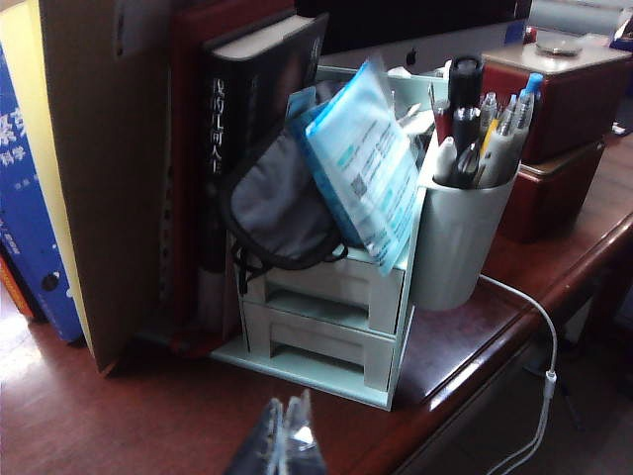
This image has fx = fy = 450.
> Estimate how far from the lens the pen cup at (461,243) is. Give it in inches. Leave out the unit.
10.9
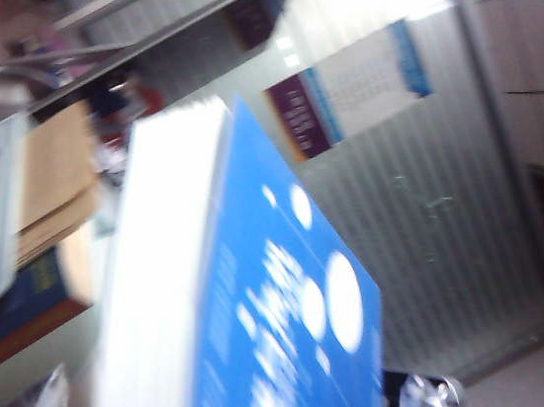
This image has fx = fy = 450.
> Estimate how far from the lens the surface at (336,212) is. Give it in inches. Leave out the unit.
53.7
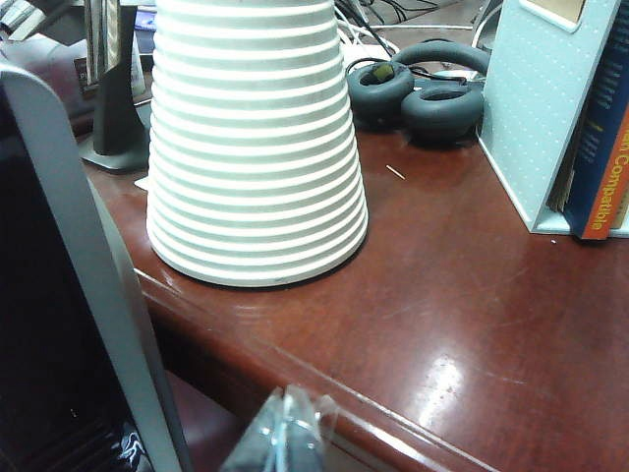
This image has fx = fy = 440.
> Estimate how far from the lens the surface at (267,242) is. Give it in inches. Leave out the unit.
11.8
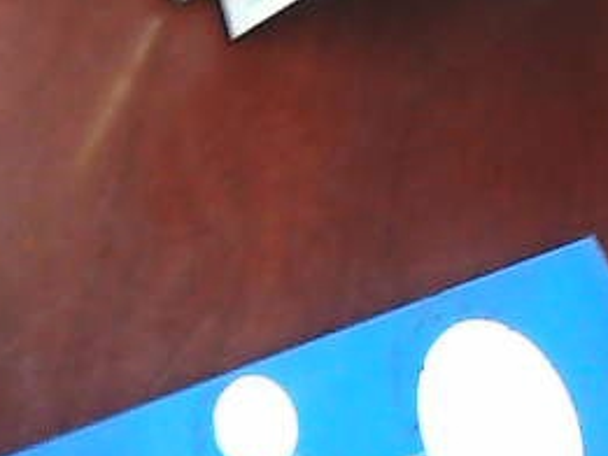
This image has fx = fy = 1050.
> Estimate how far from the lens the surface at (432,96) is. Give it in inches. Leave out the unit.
14.3
